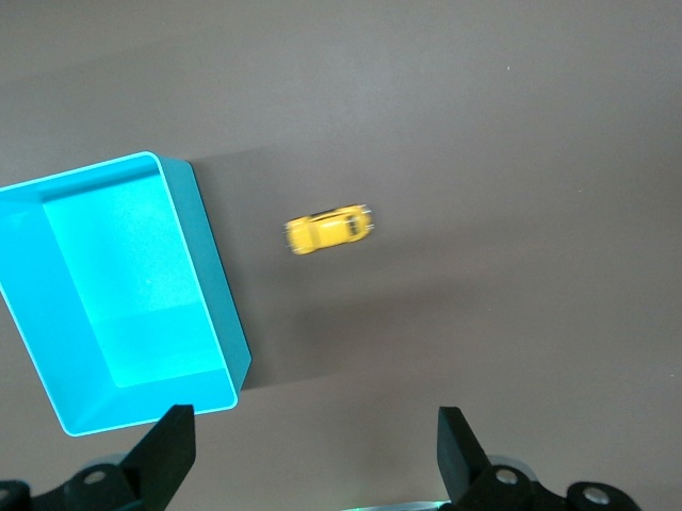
Estimate how far the car located at 328,230 lies from the bin located at 205,266 in the physical scene.

16.0cm

Give the depth of the bin located at 205,266 relative to the camera.

51.3cm

Let me know the depth of the spot at 28,316.

51.7cm

